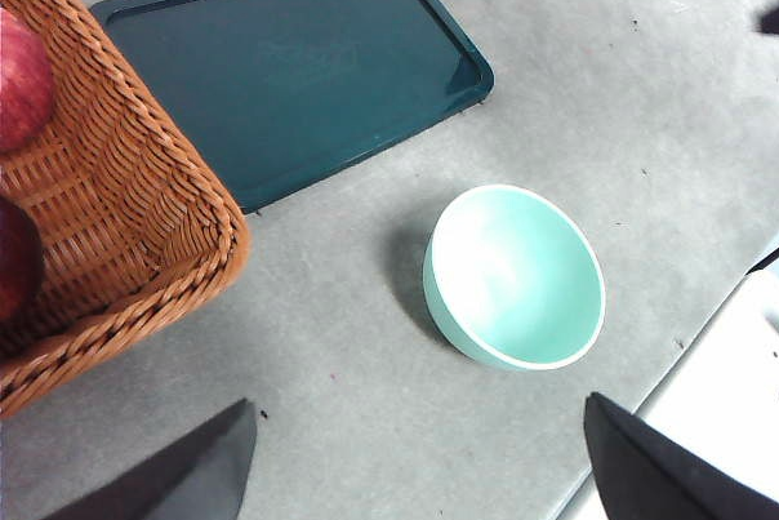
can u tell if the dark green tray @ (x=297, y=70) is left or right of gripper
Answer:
left
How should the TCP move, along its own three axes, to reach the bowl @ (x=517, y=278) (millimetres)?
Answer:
Shift 68 millimetres to the right, 81 millimetres down and 289 millimetres forward.
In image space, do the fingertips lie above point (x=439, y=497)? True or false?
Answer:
True.
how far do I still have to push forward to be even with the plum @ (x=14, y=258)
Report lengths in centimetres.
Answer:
Roughly 12.5 centimetres ahead of the tips.
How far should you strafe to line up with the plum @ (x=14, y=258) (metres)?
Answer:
Looks like 0.170 metres to the left.
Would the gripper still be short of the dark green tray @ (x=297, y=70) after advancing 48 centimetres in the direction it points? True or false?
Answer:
False.
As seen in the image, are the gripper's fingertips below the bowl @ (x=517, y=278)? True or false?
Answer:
True.
